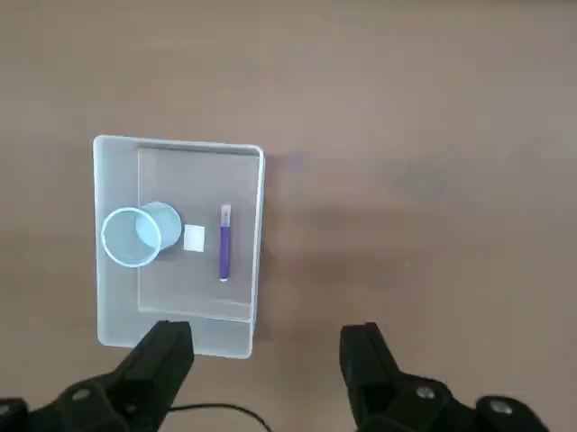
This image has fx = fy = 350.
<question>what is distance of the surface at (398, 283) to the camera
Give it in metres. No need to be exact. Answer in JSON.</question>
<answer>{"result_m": 0.60}</answer>
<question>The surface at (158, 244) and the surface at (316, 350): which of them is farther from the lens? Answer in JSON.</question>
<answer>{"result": "surface at (316, 350)"}</answer>
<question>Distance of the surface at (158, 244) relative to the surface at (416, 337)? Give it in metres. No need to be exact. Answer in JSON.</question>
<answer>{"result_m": 0.47}</answer>
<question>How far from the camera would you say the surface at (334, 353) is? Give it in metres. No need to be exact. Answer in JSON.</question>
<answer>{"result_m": 0.63}</answer>
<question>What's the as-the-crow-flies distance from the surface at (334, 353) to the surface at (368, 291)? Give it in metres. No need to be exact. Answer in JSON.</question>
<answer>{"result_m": 0.13}</answer>
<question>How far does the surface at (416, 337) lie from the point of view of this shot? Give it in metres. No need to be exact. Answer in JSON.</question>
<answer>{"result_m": 0.62}</answer>
